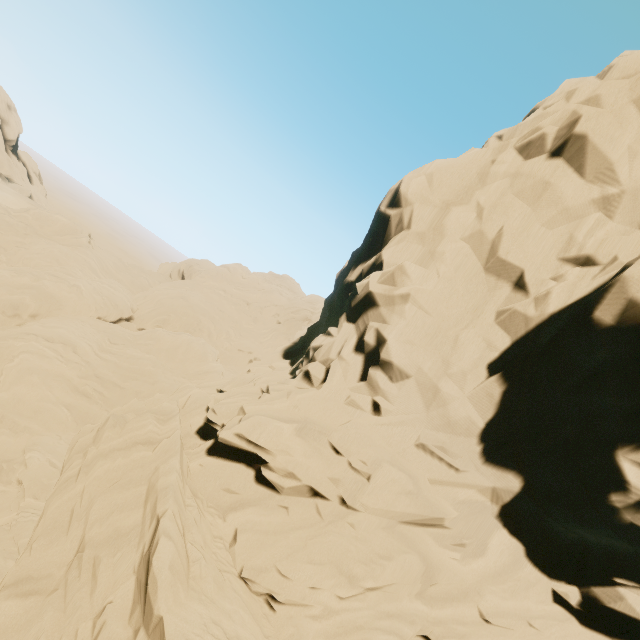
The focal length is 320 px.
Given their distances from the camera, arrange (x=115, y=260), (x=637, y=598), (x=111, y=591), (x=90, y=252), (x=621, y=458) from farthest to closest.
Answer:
(x=115, y=260) > (x=90, y=252) > (x=637, y=598) > (x=621, y=458) > (x=111, y=591)

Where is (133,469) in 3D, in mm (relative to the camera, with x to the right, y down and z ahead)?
(-6379, 5114, 10945)

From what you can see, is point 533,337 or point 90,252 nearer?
point 533,337

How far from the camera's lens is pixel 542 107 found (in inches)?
453

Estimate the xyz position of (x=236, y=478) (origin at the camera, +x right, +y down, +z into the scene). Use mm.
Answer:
(-2958, 5615, 11336)

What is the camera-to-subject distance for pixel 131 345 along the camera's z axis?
31.9 metres

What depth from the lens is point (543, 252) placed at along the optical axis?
10461mm

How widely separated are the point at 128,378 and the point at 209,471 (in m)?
22.3

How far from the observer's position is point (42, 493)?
2119 centimetres

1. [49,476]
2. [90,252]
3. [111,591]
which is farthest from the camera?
[90,252]

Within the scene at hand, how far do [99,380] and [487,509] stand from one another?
29862mm

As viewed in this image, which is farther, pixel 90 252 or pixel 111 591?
pixel 90 252

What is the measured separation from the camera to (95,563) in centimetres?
910

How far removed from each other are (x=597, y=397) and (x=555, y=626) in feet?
28.9

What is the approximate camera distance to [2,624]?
29.2 ft

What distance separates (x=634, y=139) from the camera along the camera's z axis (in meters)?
9.50

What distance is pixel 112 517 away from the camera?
980cm

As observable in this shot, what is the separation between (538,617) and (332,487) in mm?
9128

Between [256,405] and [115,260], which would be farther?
[115,260]

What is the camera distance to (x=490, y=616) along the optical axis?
11562mm

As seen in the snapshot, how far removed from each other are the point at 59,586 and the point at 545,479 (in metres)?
16.0

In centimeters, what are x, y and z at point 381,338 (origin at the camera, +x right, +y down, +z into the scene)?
(219, 66, 1139)

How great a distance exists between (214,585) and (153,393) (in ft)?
78.1
